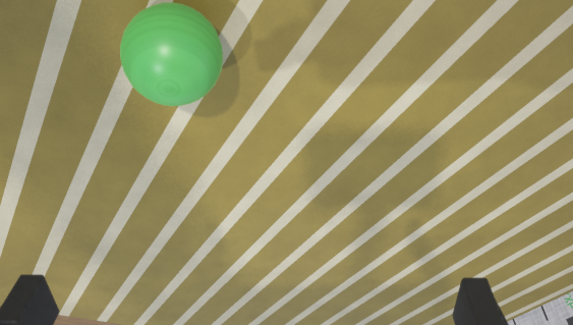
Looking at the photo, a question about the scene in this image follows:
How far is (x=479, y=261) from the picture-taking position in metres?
0.425

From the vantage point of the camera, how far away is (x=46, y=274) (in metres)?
0.396

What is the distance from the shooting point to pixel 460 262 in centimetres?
42.4

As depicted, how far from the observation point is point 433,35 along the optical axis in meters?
0.244

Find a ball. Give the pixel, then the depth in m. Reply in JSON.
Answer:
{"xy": [171, 54], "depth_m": 0.197}

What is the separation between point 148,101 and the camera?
0.265 meters

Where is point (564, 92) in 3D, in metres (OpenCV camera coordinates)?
(0.153, -0.039, 0.279)

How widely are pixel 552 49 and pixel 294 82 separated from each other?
13.1 centimetres

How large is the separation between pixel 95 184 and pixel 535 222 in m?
0.319

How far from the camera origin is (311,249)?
1.285 ft

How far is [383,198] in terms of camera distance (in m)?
0.345

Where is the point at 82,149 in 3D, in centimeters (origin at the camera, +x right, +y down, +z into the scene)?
(-11.7, -0.7, 29.0)

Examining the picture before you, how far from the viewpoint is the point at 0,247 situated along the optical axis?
1.187ft
